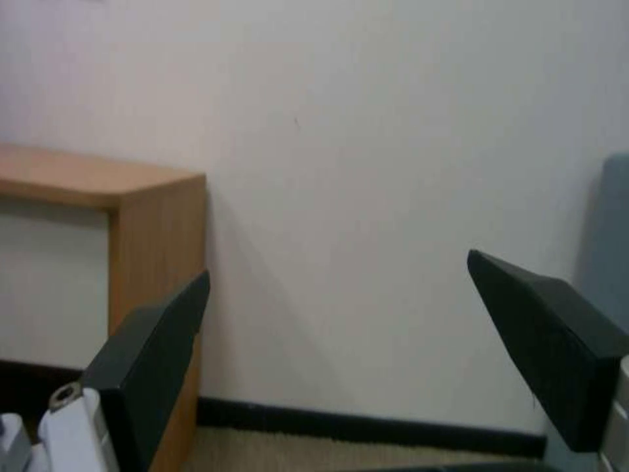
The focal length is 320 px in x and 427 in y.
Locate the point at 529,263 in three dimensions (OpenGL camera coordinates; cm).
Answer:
(48.7, -4.5, -71.4)

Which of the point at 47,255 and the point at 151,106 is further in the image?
the point at 151,106

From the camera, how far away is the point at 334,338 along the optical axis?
2.403ft

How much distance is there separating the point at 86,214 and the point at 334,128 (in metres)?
0.456

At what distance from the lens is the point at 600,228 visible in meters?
0.660

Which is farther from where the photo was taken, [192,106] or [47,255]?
[192,106]

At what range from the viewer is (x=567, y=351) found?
3.04 inches

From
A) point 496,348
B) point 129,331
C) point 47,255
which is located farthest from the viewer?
point 496,348

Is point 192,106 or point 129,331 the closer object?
point 129,331

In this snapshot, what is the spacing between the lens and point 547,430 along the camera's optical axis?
0.770 m

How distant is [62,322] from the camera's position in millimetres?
367

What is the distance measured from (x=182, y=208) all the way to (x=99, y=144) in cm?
27.5

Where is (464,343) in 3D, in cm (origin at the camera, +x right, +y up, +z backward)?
(35.1, -18.6, -74.2)

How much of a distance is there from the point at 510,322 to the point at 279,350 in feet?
2.208

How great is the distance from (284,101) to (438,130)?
0.325m

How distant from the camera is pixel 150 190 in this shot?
0.416 metres

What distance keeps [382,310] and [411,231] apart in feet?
0.490

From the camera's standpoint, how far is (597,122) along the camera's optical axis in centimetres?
67.1

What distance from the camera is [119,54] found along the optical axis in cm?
63.1

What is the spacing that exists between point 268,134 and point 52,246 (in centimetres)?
40.4

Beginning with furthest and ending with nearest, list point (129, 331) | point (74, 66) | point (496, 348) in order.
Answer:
point (496, 348)
point (74, 66)
point (129, 331)

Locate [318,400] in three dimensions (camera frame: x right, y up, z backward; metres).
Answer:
(0.007, -0.292, -0.757)

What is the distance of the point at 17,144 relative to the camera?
639 mm
